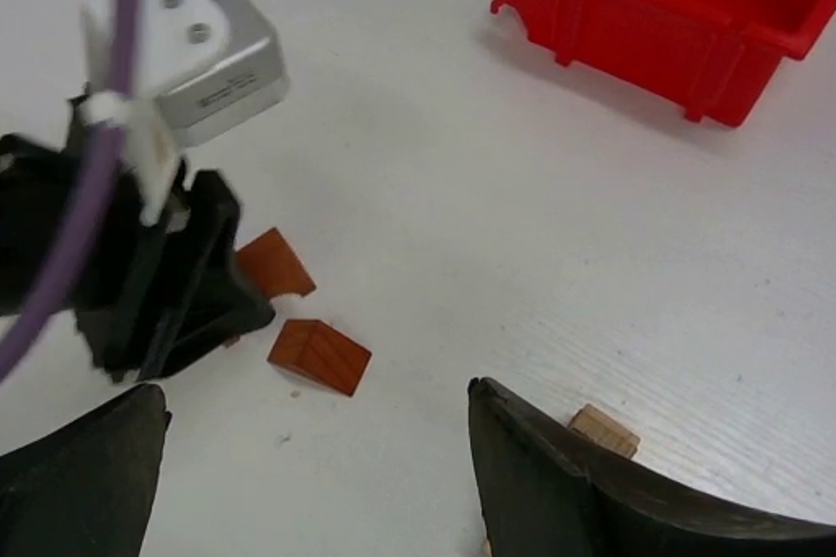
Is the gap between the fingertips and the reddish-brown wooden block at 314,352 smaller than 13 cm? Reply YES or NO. NO.
